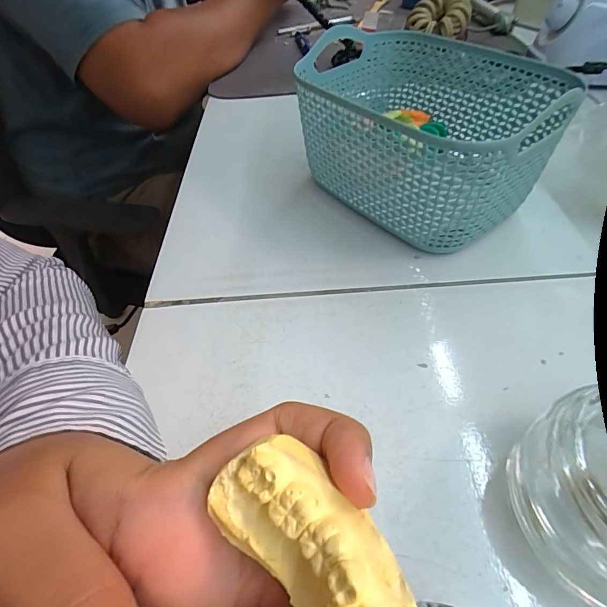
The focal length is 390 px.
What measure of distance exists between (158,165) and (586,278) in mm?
633

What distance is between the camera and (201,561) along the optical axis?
8.9cm

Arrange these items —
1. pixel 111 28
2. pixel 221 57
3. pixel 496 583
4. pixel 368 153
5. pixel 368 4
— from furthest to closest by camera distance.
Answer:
pixel 368 4
pixel 221 57
pixel 111 28
pixel 368 153
pixel 496 583

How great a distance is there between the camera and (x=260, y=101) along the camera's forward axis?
1.402 ft

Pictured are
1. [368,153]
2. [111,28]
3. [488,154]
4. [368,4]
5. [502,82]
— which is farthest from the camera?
[368,4]

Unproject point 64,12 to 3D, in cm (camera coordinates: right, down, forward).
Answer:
(-24.3, -29.5, 39.2)

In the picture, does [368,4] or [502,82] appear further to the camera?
[368,4]

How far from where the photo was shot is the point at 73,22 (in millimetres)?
396

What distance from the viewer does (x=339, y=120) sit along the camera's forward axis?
235mm

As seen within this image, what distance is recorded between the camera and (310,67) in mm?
270

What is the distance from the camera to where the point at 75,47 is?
41.6 centimetres

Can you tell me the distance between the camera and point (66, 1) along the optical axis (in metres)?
0.385

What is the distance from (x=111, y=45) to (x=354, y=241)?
1.167ft

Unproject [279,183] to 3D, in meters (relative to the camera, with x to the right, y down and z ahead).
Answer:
(-0.021, -0.104, 0.334)

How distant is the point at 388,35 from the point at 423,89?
46 mm

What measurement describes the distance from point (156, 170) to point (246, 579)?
0.679 m

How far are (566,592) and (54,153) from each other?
2.439 ft

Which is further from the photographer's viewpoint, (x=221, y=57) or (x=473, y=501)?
(x=221, y=57)

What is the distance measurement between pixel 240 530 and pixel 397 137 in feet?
0.639

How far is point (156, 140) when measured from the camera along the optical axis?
2.068 feet

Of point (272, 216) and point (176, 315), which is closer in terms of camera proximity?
point (176, 315)

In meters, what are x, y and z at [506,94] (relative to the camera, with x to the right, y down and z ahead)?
(0.136, -0.140, 0.259)

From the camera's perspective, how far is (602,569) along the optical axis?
14.1 cm
